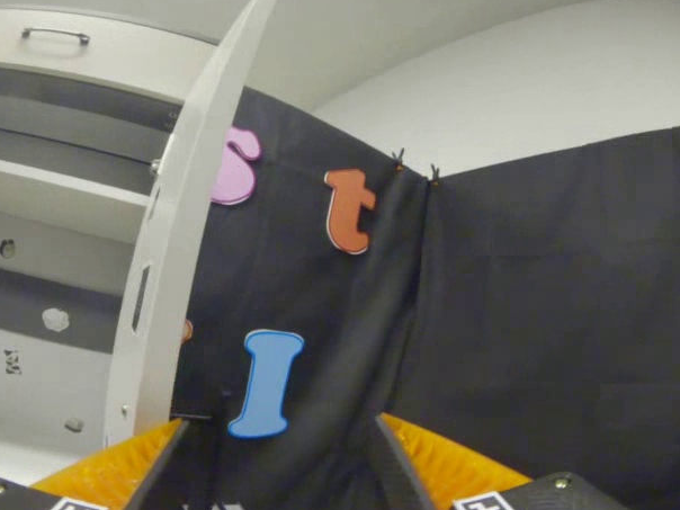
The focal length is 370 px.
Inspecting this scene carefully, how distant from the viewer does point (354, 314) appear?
1.017m

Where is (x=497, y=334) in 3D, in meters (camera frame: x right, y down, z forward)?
(0.413, 0.224, 0.854)

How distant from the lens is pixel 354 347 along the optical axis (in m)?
0.995

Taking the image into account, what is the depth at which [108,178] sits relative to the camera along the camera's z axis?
1.875 ft

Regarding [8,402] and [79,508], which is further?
[8,402]

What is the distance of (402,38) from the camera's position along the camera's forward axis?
4.651ft

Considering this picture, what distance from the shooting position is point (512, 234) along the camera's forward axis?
2.988 ft

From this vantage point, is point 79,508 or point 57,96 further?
point 57,96

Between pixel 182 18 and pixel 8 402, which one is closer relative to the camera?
pixel 8 402

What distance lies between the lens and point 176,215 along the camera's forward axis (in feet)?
0.481

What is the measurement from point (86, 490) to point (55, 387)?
0.618 meters

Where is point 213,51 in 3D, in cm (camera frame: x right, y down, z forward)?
(-18.5, -37.7, 47.1)

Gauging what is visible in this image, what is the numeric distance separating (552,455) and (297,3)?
6.505ft

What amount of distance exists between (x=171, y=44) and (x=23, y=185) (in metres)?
0.325

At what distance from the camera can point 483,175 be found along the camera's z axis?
1050mm

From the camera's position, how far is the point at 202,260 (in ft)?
2.602

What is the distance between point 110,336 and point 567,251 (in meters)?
1.025

